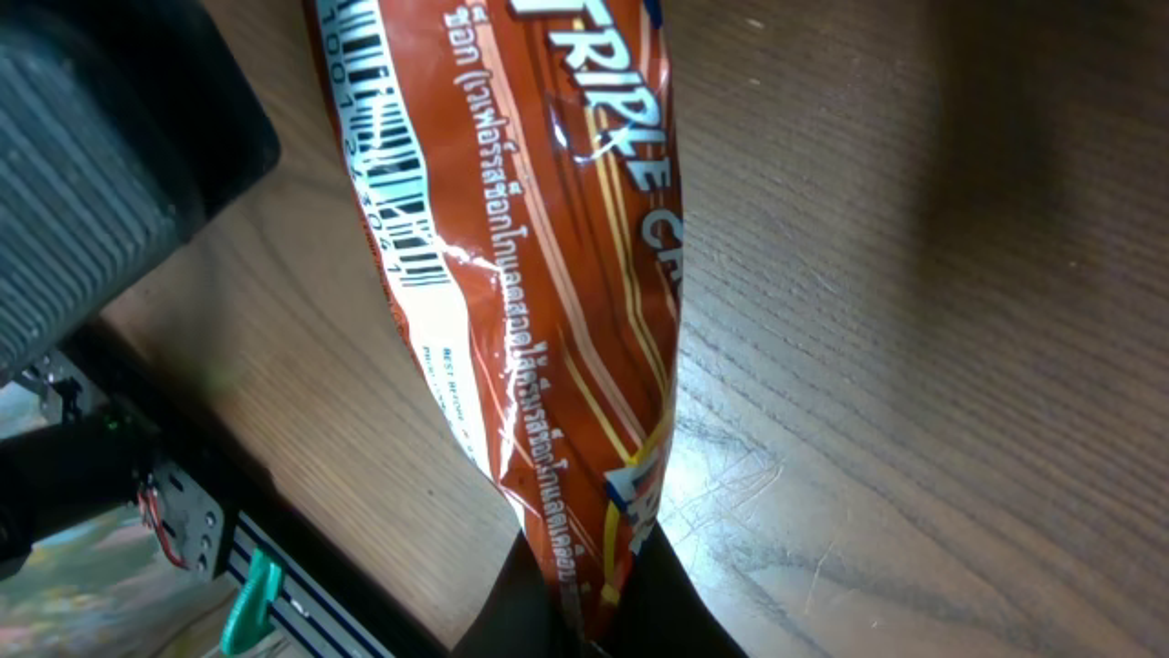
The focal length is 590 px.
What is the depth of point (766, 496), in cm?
22.1
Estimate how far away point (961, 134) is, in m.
0.172
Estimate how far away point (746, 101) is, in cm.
19.7
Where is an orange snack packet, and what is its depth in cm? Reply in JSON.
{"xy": [501, 94], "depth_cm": 4.7}
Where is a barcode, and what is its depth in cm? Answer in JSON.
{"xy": [384, 148], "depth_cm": 4.9}
